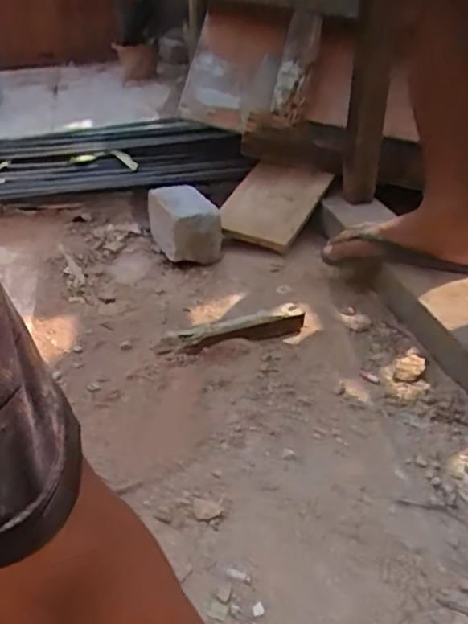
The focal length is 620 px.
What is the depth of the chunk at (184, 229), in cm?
119.7
